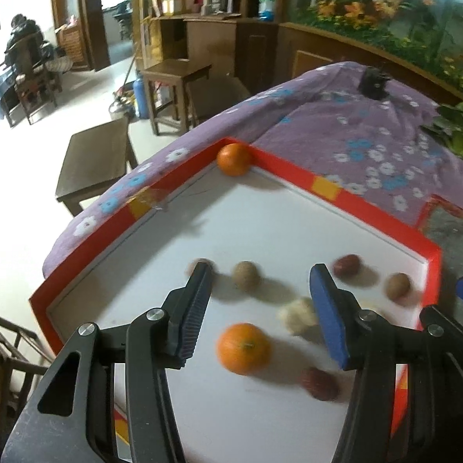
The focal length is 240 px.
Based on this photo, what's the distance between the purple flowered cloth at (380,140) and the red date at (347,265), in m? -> 0.258m
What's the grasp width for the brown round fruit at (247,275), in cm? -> 2.0cm
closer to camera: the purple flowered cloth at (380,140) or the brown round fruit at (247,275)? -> the brown round fruit
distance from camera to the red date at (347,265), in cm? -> 17.9cm
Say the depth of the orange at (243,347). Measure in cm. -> 12.0cm
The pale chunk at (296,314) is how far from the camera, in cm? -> 13.8cm
